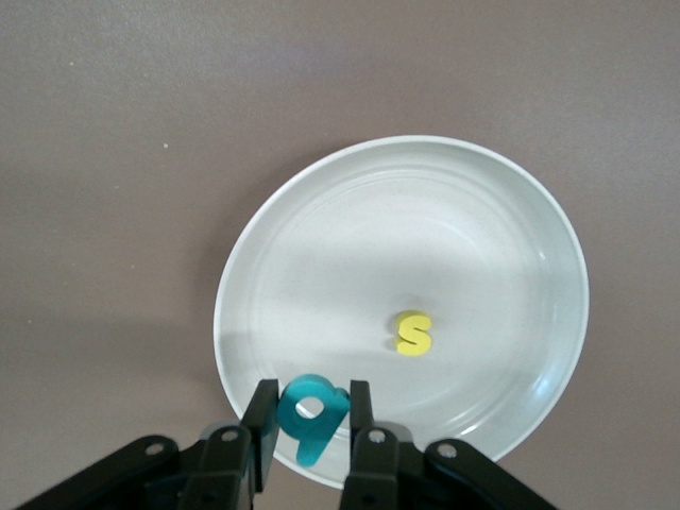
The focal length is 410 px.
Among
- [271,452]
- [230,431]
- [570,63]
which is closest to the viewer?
[230,431]

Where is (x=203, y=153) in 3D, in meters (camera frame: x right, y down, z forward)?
(-0.070, -0.052, 0.206)

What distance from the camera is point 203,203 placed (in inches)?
8.33

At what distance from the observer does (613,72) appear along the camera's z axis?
222 mm

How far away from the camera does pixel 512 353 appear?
0.806ft

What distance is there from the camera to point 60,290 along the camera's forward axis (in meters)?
0.213

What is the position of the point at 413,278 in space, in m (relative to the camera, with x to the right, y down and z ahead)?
(0.040, 0.012, 0.230)

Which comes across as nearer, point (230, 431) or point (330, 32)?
point (230, 431)

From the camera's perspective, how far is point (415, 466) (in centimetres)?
11.1

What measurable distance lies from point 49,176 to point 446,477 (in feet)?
0.715

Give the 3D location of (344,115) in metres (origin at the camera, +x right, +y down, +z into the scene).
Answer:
(0.001, -0.072, 0.210)

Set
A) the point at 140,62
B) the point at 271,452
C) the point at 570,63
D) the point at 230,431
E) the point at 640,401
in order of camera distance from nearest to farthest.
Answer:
the point at 230,431, the point at 271,452, the point at 140,62, the point at 570,63, the point at 640,401

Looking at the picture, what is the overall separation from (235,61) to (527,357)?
0.229m

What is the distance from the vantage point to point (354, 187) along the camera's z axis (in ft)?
0.691

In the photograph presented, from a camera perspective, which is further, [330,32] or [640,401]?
[640,401]

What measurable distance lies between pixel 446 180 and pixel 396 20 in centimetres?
8.3

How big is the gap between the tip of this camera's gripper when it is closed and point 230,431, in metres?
0.051

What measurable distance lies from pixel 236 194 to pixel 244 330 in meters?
0.072

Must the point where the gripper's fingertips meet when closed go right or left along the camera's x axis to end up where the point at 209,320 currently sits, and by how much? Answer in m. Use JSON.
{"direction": "left", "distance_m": 0.062}

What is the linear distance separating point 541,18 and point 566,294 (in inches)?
5.78

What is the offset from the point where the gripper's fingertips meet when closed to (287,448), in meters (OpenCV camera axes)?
(-0.020, 0.048, 0.065)

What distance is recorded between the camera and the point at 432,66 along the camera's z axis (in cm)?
21.0

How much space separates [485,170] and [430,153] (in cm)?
2.9

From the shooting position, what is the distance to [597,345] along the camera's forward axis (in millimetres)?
260

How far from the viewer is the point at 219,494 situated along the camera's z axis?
0.088 m

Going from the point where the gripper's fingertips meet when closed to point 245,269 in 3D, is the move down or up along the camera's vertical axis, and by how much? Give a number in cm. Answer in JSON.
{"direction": "up", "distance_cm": 5.3}
